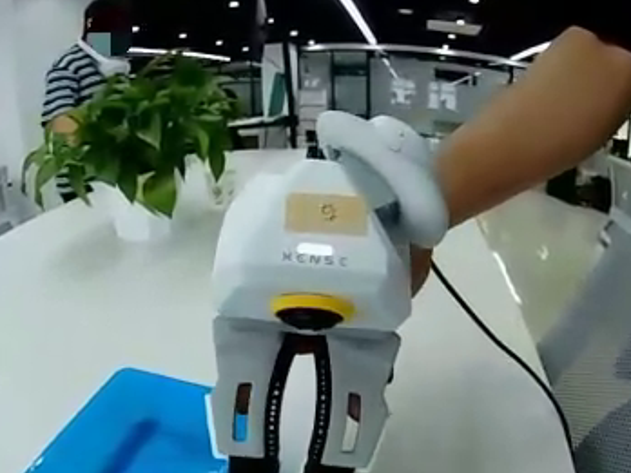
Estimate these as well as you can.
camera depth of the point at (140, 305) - 443 mm
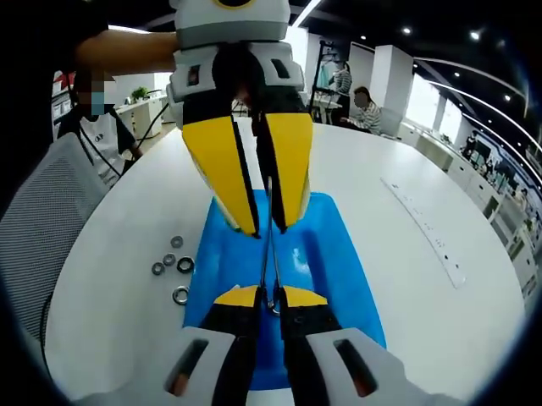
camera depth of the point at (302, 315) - 73 mm
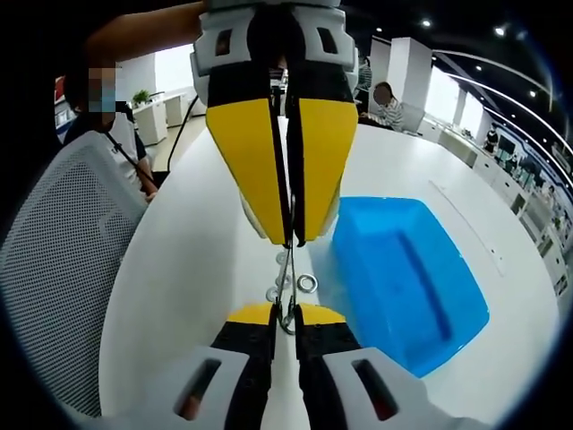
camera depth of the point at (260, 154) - 53 mm
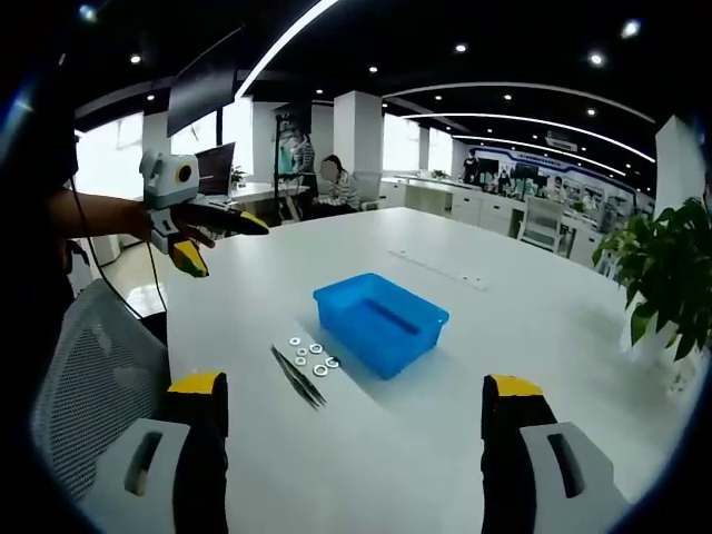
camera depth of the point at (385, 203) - 3591 mm
